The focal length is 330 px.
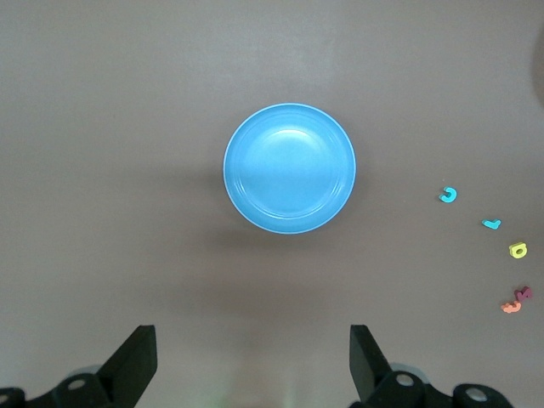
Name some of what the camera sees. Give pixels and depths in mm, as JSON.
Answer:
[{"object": "blue plate", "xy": [289, 167], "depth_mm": 509}]

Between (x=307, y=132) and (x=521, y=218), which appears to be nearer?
(x=307, y=132)

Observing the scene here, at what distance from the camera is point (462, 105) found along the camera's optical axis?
493 millimetres

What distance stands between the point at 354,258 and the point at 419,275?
123 mm

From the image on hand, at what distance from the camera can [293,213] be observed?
528mm

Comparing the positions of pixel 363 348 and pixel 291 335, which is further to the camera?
pixel 291 335

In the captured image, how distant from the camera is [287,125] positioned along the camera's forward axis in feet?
1.608

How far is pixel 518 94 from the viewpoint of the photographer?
1.606ft

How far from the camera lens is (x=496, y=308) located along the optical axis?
0.597 meters

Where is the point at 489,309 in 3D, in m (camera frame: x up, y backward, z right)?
(-0.187, -0.597, 0.392)

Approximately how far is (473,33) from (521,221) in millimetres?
313

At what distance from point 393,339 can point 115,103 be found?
2.033 ft

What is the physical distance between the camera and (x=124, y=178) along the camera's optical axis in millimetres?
513

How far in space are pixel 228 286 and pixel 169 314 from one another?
120 mm

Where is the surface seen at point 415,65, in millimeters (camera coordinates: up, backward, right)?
(208, -476, 204)

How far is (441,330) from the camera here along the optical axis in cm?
60.6

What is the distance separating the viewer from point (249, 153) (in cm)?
50.1
